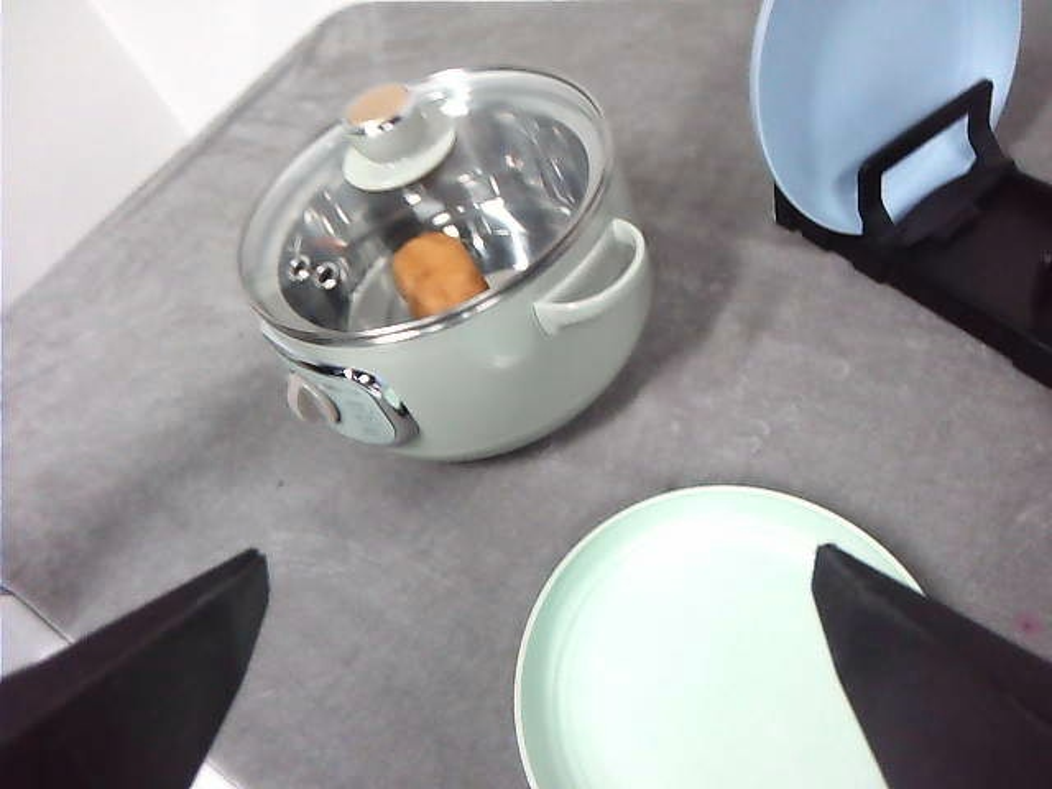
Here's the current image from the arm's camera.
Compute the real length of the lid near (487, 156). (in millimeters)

Probably 237 millimeters.

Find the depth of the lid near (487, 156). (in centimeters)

It's roughly 52.4 centimeters from the lens.

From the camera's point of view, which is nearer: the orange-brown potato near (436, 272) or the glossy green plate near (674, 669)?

Going with the glossy green plate.

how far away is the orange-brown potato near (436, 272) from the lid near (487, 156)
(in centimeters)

approx 11.2 centimeters

